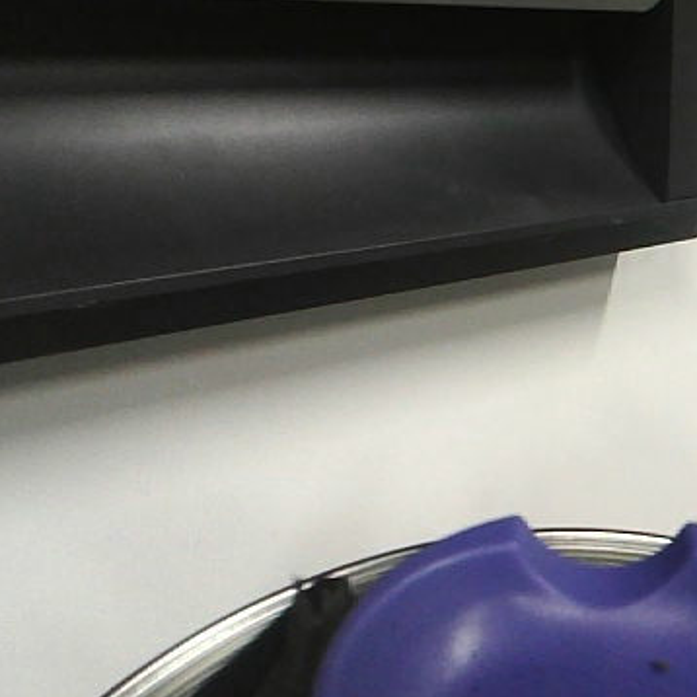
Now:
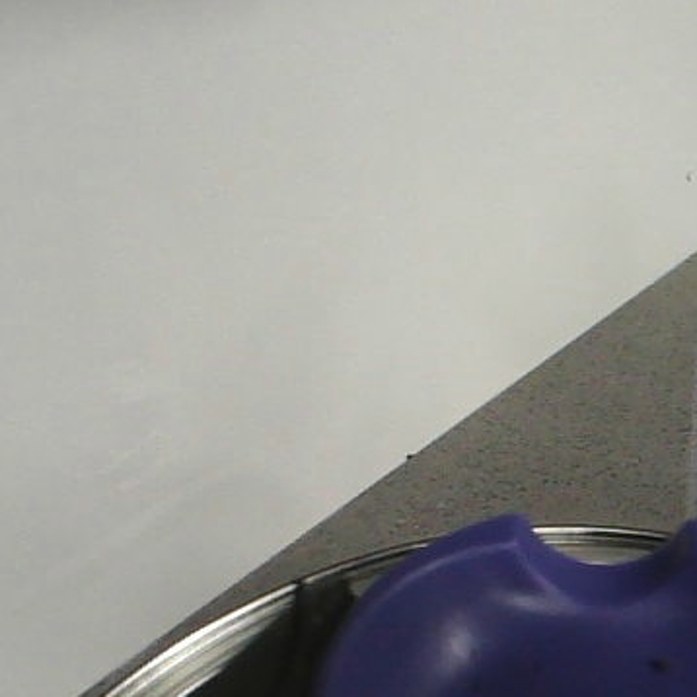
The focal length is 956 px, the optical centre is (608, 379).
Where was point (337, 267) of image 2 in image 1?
[628, 513]
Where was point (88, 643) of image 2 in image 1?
out of view
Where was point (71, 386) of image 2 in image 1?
hidden
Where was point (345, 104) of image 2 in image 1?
[643, 412]
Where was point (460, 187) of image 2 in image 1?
out of view
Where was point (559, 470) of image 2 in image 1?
out of view
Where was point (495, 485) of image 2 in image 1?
out of view
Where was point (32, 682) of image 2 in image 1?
out of view
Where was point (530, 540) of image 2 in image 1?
on the gripper
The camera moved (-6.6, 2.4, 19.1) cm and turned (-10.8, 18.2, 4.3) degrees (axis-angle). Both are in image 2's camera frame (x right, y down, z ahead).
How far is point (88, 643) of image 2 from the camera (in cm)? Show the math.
Same point in image 1: out of view, so can't triangulate
Depth ≈ 35.7 cm
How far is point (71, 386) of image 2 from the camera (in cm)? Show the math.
Same point in image 1: hidden, so can't triangulate
Depth ≈ 32.3 cm
